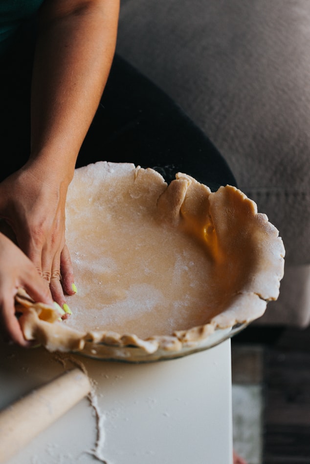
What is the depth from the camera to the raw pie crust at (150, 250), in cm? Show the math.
Edge pixels: (16, 299), (276, 299)
Real size parallel to the image plane: about 37.3 cm
Apparent size = 276 - 16 = 260 px
Focal length: about 500 px
Distance from the camera = focal length * real size / apparent size = 500 * 37.3 / 260 = 71.7 cm
